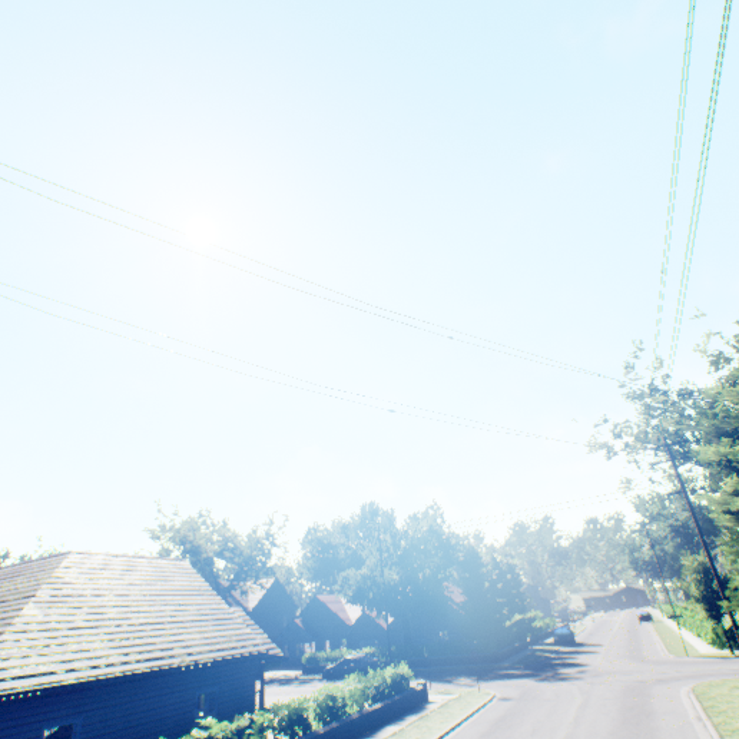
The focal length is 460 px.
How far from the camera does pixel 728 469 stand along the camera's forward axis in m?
19.7

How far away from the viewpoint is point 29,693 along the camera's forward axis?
36.4 ft

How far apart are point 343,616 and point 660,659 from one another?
35.2 metres

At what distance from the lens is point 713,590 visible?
2851 cm

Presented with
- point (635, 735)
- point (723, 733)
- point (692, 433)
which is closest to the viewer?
point (723, 733)

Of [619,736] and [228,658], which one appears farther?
[228,658]

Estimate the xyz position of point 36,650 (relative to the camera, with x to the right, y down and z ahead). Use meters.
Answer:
(-9.19, 7.89, 12.32)

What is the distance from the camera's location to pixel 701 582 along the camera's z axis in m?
28.8

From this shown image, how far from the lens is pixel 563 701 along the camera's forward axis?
19.7m

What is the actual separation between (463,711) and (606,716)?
6.15 meters

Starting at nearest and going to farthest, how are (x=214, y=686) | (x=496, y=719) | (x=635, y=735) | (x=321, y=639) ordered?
(x=635, y=735)
(x=214, y=686)
(x=496, y=719)
(x=321, y=639)

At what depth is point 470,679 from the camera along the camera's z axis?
28807 millimetres

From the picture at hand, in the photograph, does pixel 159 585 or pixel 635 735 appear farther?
pixel 159 585

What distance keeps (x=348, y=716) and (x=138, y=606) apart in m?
9.26

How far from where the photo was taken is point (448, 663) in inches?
1455

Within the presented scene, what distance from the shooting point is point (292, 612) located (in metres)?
66.8

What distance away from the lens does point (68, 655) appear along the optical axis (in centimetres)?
1273

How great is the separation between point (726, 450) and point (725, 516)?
9.31ft

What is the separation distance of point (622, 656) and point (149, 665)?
3373 cm

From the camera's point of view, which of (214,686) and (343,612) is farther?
(343,612)

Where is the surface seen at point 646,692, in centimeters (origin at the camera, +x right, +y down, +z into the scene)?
(1285, 1507, 1966)

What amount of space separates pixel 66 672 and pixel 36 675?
0.76m

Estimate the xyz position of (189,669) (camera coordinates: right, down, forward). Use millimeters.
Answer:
(-6006, 10187, 14747)
